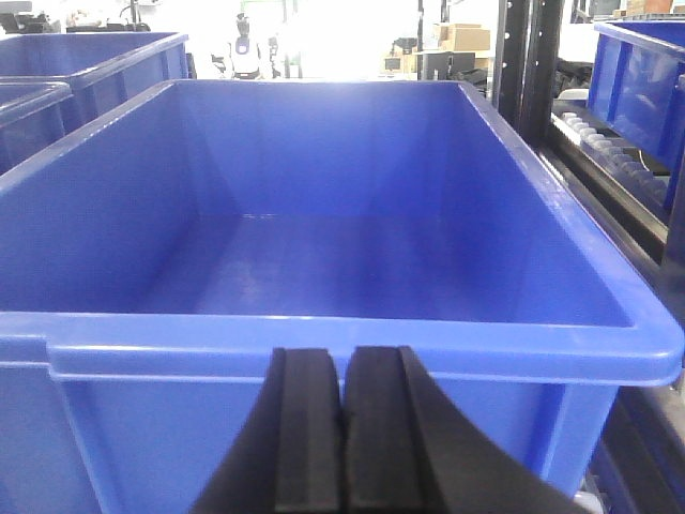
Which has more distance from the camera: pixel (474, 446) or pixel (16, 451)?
pixel (16, 451)

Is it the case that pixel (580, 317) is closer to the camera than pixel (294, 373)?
no

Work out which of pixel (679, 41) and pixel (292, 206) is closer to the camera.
pixel (292, 206)

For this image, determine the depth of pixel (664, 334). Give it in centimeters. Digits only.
20.2

